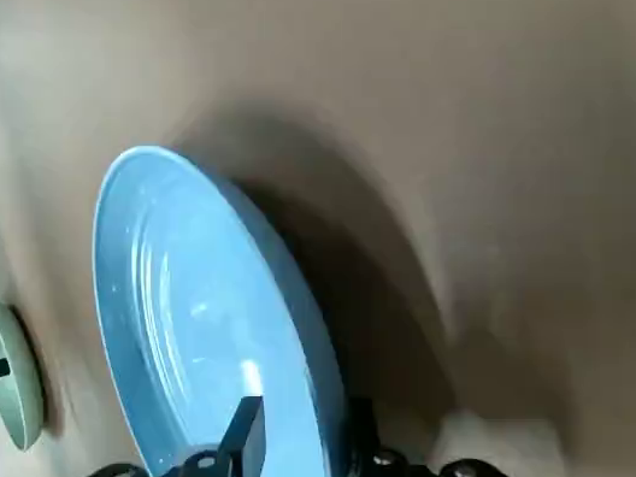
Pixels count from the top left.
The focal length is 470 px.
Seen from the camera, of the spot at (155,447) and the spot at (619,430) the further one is the spot at (155,447).
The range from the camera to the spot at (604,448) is 10.6 cm.
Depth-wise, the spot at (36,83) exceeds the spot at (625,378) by 23.3 cm.
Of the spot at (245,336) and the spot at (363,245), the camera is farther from the spot at (245,336).
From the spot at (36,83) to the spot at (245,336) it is 26.0 cm.
